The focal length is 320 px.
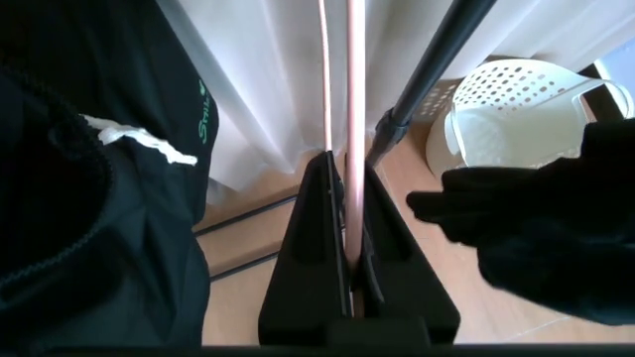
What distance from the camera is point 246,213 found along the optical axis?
3.828ft

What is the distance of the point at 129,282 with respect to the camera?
0.26 metres

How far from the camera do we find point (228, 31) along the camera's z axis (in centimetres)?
41.5

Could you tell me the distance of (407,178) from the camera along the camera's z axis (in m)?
1.19

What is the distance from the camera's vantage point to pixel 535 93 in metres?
1.01

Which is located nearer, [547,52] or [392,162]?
[547,52]

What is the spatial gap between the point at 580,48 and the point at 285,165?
3.172 ft

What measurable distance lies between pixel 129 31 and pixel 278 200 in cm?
92.4

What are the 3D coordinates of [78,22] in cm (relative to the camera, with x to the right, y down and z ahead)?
(-17.5, -11.7, 23.8)

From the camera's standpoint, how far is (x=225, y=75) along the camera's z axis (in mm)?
472

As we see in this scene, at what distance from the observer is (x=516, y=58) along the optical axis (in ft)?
3.10

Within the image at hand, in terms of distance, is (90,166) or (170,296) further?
(170,296)

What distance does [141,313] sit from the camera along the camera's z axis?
276mm

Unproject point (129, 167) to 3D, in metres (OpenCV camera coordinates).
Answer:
(-0.163, -0.011, 0.282)

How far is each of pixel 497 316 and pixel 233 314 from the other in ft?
2.94

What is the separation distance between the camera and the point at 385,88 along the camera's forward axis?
2.878 ft

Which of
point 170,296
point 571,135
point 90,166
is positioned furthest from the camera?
point 571,135

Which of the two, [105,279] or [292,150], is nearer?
[105,279]

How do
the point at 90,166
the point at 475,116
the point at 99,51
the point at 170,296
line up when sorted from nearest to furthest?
the point at 90,166 < the point at 99,51 < the point at 170,296 < the point at 475,116

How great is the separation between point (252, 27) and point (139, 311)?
0.39 meters

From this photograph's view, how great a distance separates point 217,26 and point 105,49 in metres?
0.16

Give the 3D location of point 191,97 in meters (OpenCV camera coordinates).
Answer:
(-0.163, -0.109, 0.430)

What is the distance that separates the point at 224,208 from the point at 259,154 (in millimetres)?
273
